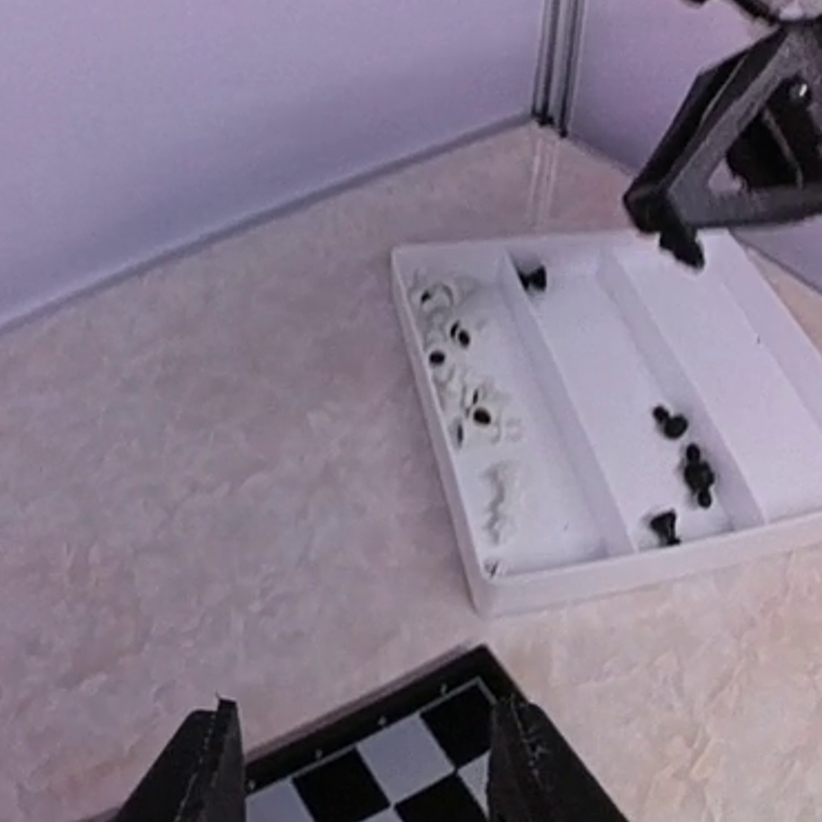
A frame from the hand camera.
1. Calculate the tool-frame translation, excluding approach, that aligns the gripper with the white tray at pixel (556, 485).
right: 11.5 centimetres and down: 16.9 centimetres
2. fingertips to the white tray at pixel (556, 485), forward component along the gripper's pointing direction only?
roughly 29.0 centimetres
